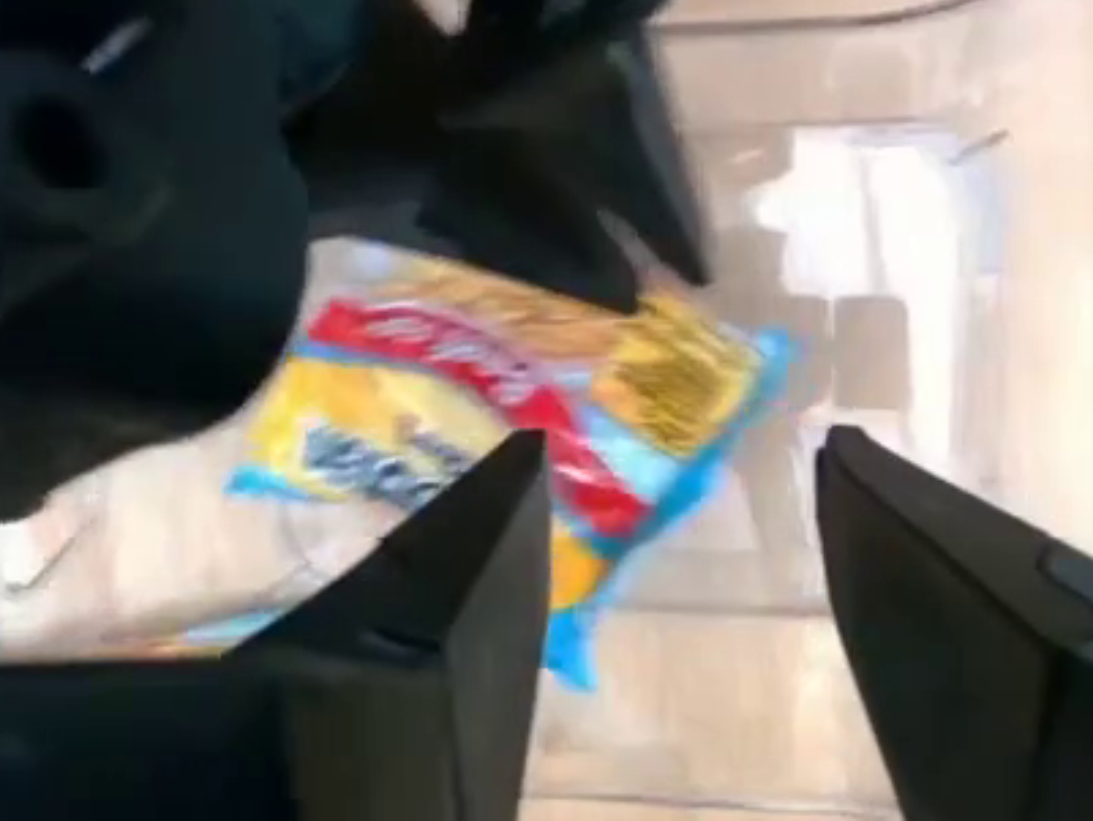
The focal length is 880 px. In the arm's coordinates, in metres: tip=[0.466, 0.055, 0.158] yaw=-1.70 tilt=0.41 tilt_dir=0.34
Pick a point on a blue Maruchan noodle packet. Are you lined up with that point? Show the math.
Blue Maruchan noodle packet: pixel (652, 413)
Going straight down, the gripper lands at: (742, 407)
Offset right in the image ≈ -0.022 m
Offset up in the image ≈ -0.001 m
Image right, in the arm's axes = (cos(yaw), sin(yaw)) = (cos(-1.70), sin(-1.70)) = (-0.129, -0.992)
Image up, in the arm's axes = (-sin(yaw), cos(yaw)) = (0.992, -0.129)
Move = offset right * image right + offset up * image up = -0.022 * (-0.129, -0.992) + (-0.001) * (0.992, -0.129) = (0.002, 0.022) m
Goal = tip + move = (0.466, 0.055) + (0.002, 0.022) = (0.468, 0.077) m
Length of the move = sqrt(0.002^2 + 0.022^2) = 0.022 m
Lined up (within 0.02 m)? 0.022 >= 0.02, so no
